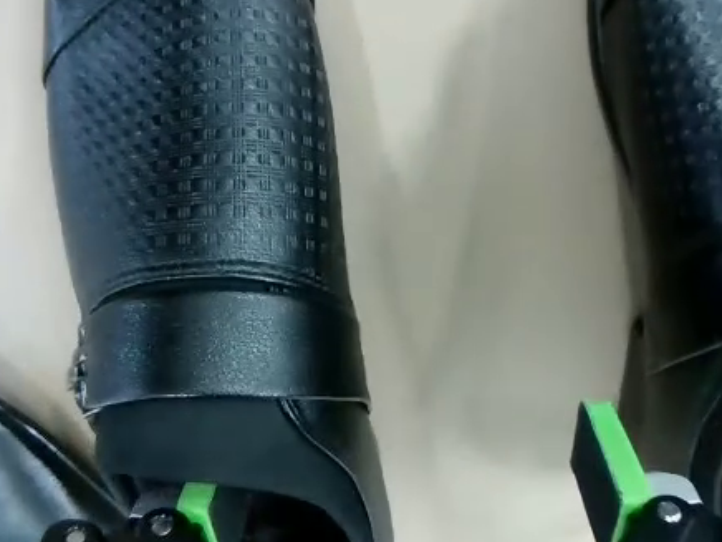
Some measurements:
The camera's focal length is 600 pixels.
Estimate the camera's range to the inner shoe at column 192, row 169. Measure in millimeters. Close to 126 millimeters.
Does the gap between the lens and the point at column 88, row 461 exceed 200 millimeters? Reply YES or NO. YES
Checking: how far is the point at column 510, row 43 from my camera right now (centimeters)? It's 16.9 centimeters away.
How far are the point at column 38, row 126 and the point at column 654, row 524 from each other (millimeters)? Best guess: 208 millimeters.
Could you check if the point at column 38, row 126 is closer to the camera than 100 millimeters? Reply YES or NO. NO
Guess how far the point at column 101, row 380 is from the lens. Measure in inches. It's roughly 4.9 inches from the lens.
